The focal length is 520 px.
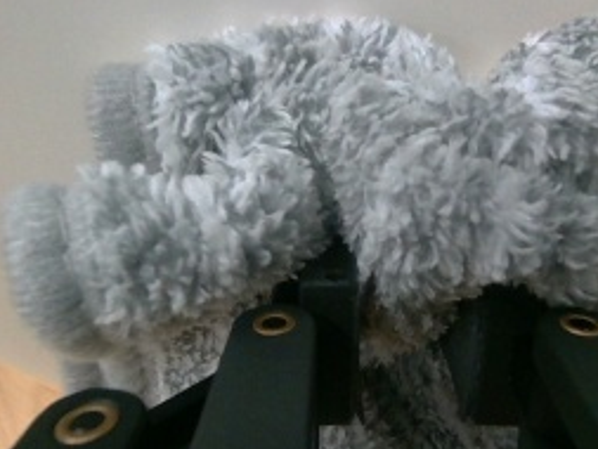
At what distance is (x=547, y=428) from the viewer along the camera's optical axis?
6.8 cm

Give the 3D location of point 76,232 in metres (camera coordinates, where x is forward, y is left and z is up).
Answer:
(0.081, 0.033, -0.001)

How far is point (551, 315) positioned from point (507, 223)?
15 millimetres

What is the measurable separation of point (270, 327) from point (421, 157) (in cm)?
3.2

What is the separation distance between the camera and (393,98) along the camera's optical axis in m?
0.08

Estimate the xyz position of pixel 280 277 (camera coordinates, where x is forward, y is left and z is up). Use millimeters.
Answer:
(82, 3, -8)

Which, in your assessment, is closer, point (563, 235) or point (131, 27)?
point (563, 235)

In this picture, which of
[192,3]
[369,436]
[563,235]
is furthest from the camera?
[192,3]

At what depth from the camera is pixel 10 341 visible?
202mm

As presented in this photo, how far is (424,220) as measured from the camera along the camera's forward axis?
2.76 inches

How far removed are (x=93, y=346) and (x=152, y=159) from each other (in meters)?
0.03

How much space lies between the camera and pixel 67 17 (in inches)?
9.44

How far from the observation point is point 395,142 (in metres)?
0.07

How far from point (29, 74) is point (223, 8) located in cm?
9.4

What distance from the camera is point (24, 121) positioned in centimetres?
25.0

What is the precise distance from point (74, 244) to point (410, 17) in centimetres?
19.4

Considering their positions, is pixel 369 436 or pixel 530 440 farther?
pixel 369 436

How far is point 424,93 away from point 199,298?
0.05m

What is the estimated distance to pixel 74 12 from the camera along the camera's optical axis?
0.24 m

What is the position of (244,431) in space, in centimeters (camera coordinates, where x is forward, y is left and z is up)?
(5.4, 0.6, -2.1)

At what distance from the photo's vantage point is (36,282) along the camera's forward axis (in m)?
0.08

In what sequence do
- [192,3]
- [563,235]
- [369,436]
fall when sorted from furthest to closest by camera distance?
[192,3], [369,436], [563,235]

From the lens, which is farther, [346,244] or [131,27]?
[131,27]
